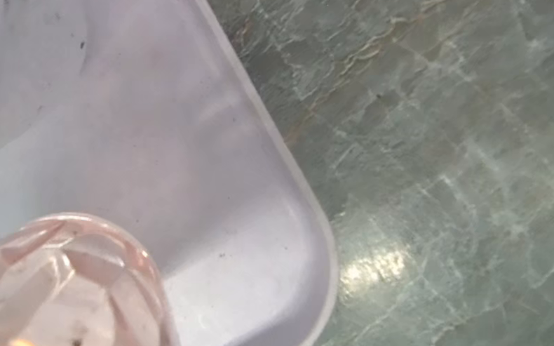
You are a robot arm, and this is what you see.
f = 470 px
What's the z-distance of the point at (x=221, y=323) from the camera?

17.0 centimetres.

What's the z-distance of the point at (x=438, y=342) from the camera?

18.1 centimetres.

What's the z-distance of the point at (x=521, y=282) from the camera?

18.0 centimetres.

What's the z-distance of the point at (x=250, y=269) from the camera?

16.7 centimetres.

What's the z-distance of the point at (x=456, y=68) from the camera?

16.6 centimetres.

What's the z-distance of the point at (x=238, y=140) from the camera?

15.8 centimetres.

